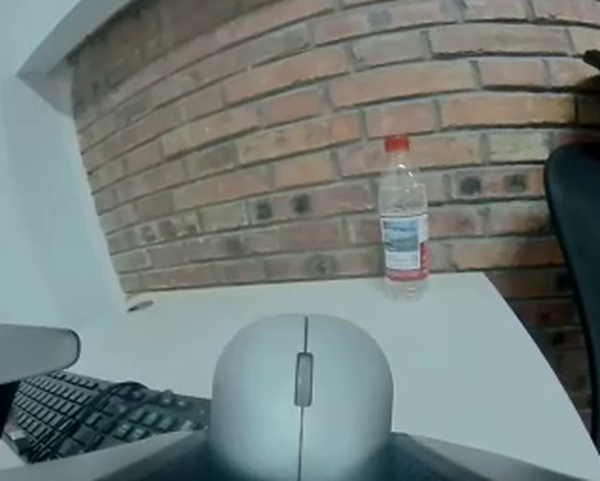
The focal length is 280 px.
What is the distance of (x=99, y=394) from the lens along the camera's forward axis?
239 mm

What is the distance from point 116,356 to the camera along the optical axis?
0.381 m

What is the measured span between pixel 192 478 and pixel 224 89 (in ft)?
1.969

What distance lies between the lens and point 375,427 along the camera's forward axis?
0.245 feet

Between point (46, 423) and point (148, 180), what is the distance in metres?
0.543

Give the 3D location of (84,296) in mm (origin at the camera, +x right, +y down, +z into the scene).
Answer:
(-577, 126, 647)

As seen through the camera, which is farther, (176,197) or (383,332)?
(176,197)

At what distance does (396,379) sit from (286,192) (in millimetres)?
386

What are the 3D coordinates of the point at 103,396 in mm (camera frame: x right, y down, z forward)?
(-212, 156, 237)

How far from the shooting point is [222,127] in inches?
21.58

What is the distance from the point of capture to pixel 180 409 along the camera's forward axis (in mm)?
206

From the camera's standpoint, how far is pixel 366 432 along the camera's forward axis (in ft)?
0.238

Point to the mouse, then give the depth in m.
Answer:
(300, 392), 0.076 m

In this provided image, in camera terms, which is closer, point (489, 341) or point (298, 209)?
point (489, 341)

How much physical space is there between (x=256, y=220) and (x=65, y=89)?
0.690 meters

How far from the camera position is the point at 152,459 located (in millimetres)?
54

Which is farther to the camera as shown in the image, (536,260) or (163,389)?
(536,260)

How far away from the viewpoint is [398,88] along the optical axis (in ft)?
1.443
